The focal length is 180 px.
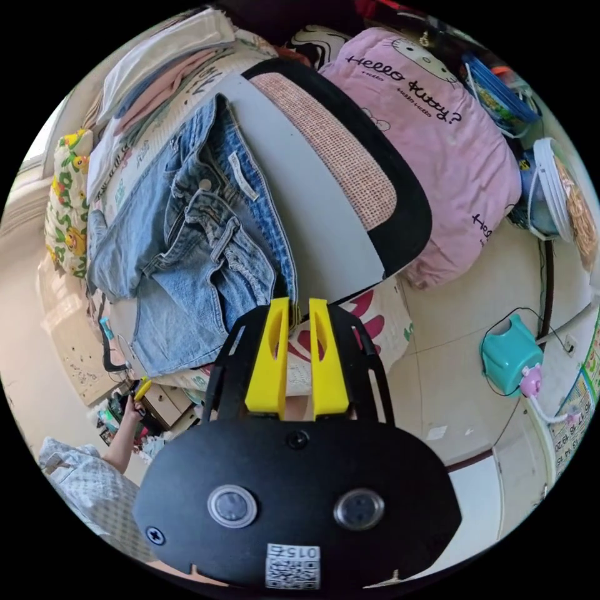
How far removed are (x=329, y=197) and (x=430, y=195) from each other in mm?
359

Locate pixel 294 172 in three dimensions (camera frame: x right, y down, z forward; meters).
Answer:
(-0.005, -0.139, 0.155)

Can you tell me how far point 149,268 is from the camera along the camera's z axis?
245 millimetres

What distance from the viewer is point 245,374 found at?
0.228 ft

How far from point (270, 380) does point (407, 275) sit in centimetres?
60.3

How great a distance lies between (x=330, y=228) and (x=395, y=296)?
0.135 metres

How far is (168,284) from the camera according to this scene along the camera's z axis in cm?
24.7

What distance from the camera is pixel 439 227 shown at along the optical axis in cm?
32.5

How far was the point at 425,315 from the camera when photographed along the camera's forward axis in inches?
22.16

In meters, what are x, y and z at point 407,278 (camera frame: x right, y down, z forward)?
(0.373, -0.090, 0.530)

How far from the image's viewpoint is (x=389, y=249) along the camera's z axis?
6.56 inches

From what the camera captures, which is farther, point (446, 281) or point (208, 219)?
point (446, 281)

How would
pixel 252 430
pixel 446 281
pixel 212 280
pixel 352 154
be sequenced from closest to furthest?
pixel 252 430 → pixel 352 154 → pixel 212 280 → pixel 446 281

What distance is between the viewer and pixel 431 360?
0.614m

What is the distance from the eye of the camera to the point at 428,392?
674 mm

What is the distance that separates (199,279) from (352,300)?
0.211 meters

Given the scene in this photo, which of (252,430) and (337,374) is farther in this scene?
(337,374)

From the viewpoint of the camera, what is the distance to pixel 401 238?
16.3 centimetres

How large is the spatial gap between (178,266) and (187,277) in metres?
0.028

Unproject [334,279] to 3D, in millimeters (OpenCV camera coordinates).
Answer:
(37, -27, 183)

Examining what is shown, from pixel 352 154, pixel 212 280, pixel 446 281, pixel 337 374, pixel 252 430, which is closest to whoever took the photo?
pixel 252 430

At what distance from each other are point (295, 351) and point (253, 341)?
0.537ft

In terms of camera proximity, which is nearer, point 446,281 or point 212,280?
point 212,280
